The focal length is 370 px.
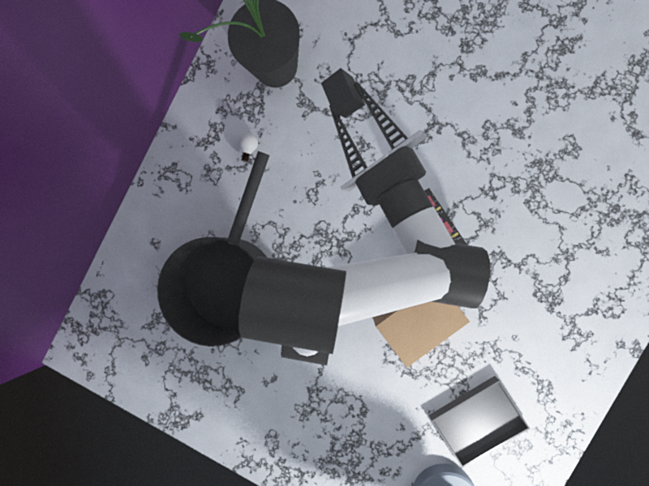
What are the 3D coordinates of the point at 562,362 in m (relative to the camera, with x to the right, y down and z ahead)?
(0.483, 0.243, 0.741)

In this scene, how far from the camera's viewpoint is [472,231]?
744 millimetres

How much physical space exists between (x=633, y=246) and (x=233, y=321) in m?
0.83

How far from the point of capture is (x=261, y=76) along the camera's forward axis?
2.216 feet

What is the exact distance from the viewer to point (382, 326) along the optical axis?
2.242 ft

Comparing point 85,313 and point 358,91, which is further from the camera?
point 85,313

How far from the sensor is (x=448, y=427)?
754 mm

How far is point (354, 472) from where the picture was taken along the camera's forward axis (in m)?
0.77

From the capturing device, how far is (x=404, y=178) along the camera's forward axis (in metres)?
0.41

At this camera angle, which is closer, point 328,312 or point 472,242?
point 328,312

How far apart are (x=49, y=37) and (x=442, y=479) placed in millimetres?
976

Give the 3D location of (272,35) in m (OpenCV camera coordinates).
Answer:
(-0.092, -0.366, 0.642)

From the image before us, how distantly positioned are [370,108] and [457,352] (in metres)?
0.54

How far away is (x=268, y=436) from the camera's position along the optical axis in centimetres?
77.9

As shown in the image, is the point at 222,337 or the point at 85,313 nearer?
the point at 222,337

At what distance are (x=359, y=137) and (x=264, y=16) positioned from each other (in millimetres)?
276

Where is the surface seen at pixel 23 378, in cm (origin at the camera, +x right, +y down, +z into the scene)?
(-137.3, 62.1, 166.7)

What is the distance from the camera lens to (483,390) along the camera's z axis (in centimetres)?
72.6

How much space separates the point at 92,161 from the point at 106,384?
48.2 cm

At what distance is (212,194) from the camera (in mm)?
773

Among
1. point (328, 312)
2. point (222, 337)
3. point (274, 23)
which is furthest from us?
point (222, 337)

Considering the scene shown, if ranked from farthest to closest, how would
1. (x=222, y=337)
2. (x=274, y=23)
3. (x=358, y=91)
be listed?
(x=222, y=337)
(x=274, y=23)
(x=358, y=91)

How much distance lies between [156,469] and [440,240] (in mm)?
1837
